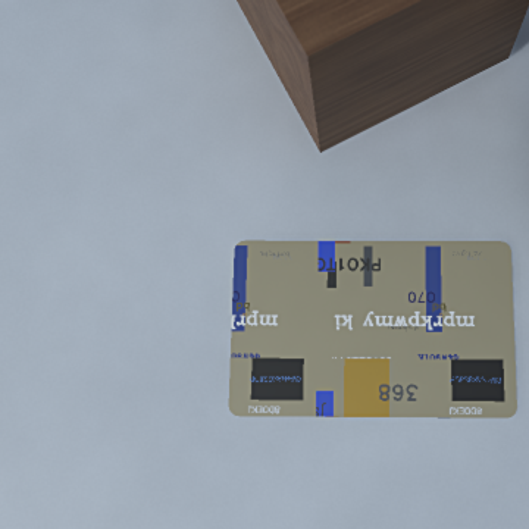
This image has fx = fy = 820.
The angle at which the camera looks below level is 76°.
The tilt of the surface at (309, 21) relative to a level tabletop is 0°.
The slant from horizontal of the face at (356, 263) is 0°.
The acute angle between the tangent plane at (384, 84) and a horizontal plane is 90°.
